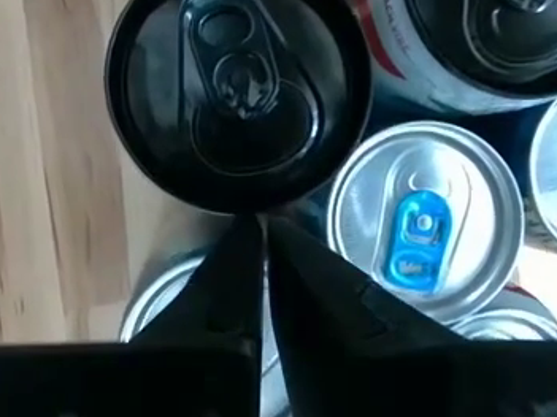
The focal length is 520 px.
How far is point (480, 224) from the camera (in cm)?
12.9
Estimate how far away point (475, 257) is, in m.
0.129
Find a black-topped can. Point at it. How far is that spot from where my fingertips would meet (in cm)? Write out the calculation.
Where the fingertips would meet: at (277, 232), depth ≈ 10.9 cm
Black-topped can: at (240, 84), depth ≈ 10.7 cm
Ahead = object depth − fingertip depth = 10.7 − 10.9 = -0.2 cm
Right of the fingertips ≈ -0.8 cm
Down from the fingertips ≈ -3.1 cm
Total distance = √(ahead² + right² + down²) = √((-0.2)² + (-0.8)² + (-3.1)²) = 3.2 cm
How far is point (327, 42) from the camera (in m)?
0.109
